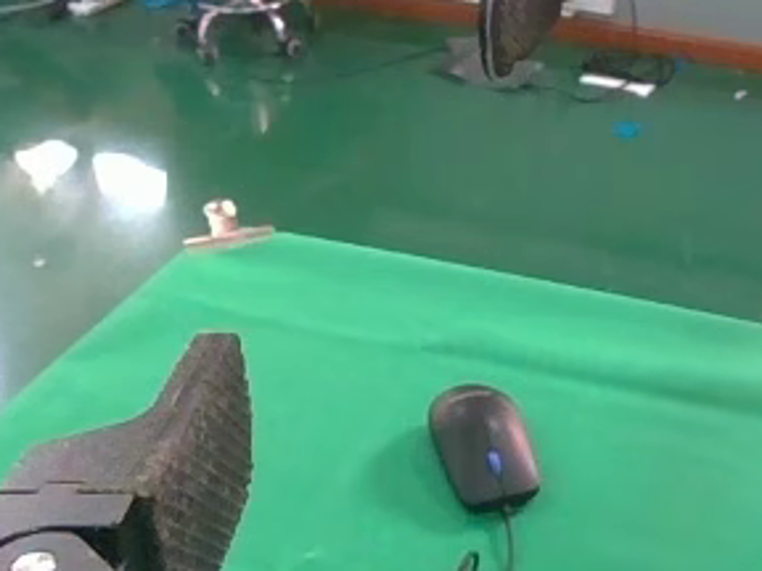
Give me the range from the camera to the black mouse. (in centimeters) Roughly 72.4 cm.
What does the black mouse measure across in centimeters? Roughly 5.8 cm.
